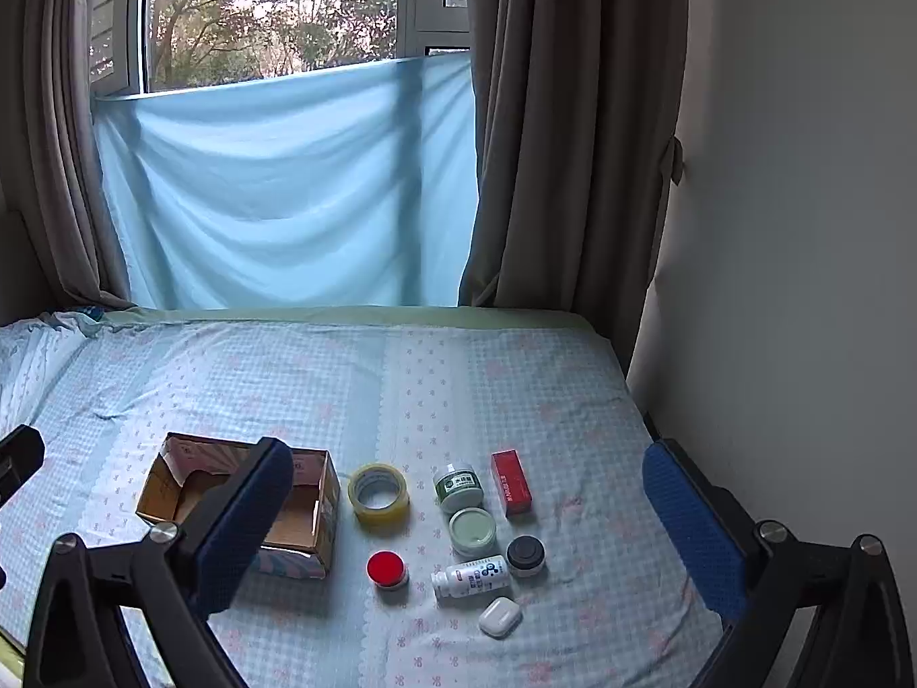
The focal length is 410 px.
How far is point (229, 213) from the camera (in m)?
1.098
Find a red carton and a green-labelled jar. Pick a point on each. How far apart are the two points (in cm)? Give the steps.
Red carton: at (511, 481), depth ≈ 62.5 cm
Green-labelled jar: at (459, 488), depth ≈ 59.4 cm
Gap across the image ≈ 8.2 cm
Depth gap = 62.5 - 59.4 = 3.1 cm
Straight-line distance = sqrt(gap across the image^2 + depth gap^2) = sqrt(8.2^2 + 3.1^2) = 8.8 cm
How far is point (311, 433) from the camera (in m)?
0.729
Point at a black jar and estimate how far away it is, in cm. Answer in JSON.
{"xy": [524, 555], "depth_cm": 51.6}
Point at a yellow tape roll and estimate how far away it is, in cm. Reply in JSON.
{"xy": [380, 491], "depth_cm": 64.5}
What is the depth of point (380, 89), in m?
0.941
